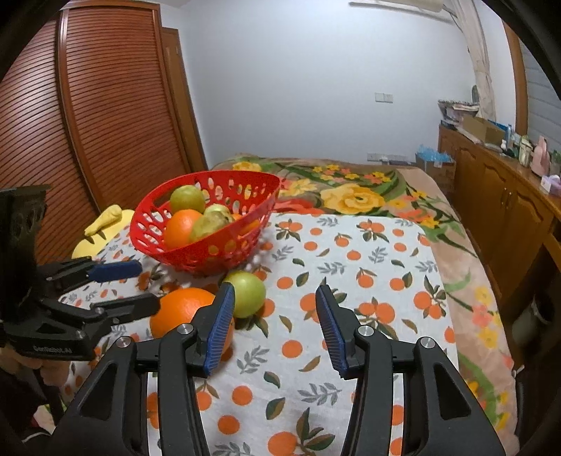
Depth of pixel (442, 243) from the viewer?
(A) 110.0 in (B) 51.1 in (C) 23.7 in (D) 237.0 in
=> (C) 23.7 in
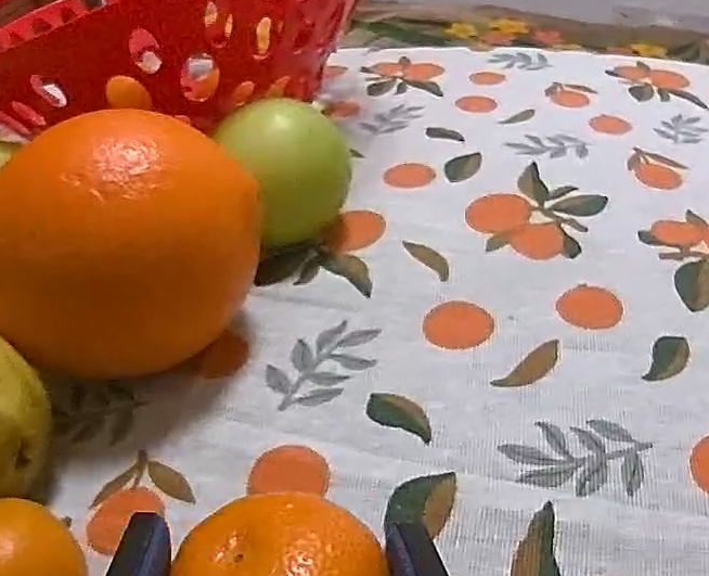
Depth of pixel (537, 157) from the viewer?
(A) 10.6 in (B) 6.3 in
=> (A) 10.6 in
